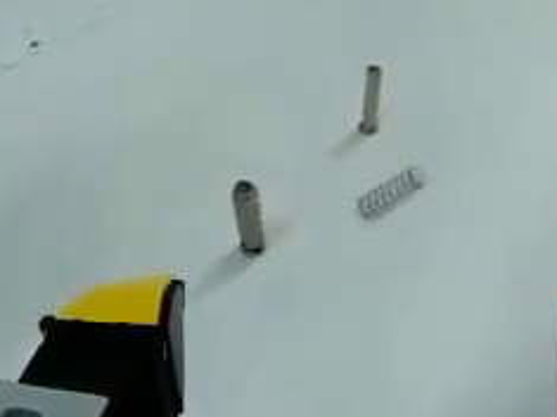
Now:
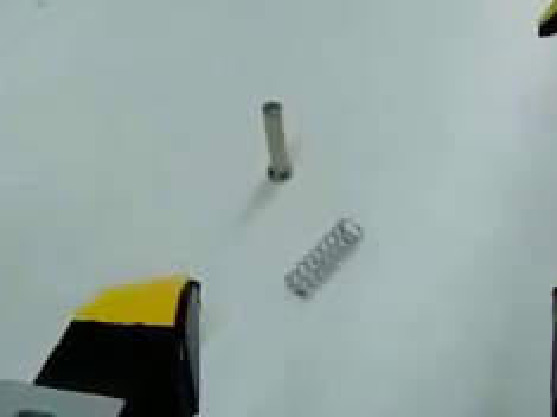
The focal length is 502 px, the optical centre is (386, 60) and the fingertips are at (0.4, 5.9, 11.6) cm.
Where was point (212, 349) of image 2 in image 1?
[278, 255]
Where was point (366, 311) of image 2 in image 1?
[416, 238]
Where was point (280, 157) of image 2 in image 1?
[371, 116]
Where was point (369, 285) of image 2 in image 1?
[425, 221]
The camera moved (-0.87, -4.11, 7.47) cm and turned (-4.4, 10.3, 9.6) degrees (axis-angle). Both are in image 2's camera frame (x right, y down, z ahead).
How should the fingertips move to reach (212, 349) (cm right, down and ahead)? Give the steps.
Match in image 1: (278, 255)
Lens distortion: too large to triangulate
Depth by eye ≈ 21.3 cm
Right of the camera ≈ -8.8 cm
Down from the camera ≈ 14.7 cm
From the fingertips = (right, down, depth) - fingertips = (-8.8, 14.7, 21.3) - (0.4, 5.9, 11.6) = (-9.2, 8.8, 9.7) cm
Between the fingers? no
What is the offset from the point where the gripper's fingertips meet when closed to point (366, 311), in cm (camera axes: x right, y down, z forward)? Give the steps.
Match in image 1: (416, 238)
Lens distortion: too large to triangulate
Depth by eye ≈ 23.9 cm
Right of the camera ≈ -1.0 cm
Down from the camera ≈ 13.1 cm
From the fingertips = (right, down, depth) - fingertips = (-1.0, 13.1, 23.9) - (0.4, 5.9, 11.6) = (-1.4, 7.2, 12.3) cm
Between the fingers? no
